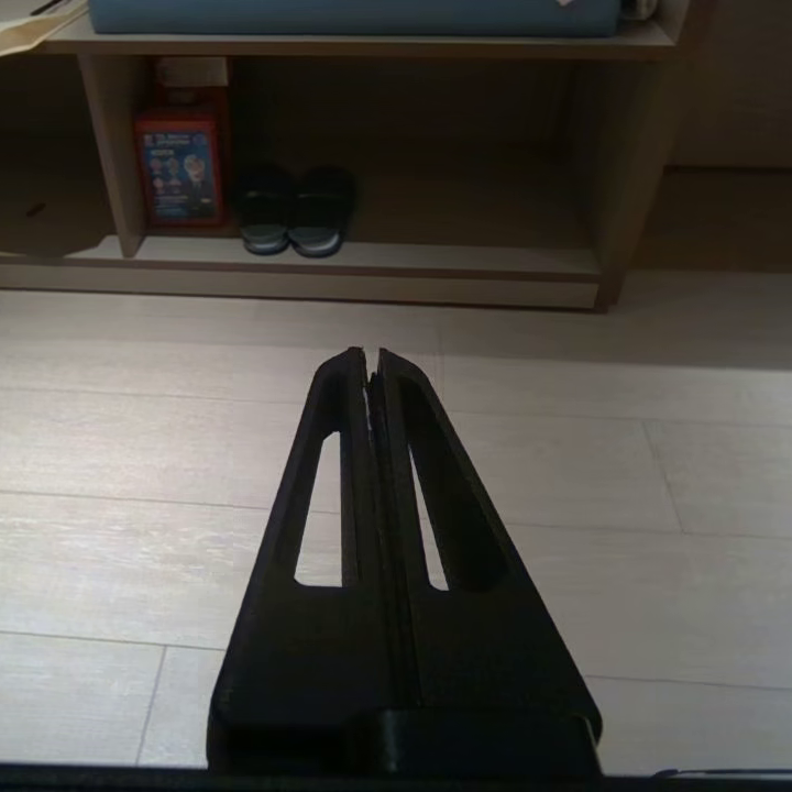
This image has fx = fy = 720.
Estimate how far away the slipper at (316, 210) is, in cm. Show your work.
Actual span ~ 9.7 cm
Edges: (295, 206), (349, 218)
Apparent span = sqrt((349 - 295)**2 + (218 - 206)**2) = 55 px
Distance from the camera = focal length * actual span / apparent span = 720 * 9.7 / 55 = 127.0 cm
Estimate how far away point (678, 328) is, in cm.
116.6
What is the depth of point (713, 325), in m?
1.169
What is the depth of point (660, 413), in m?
1.035
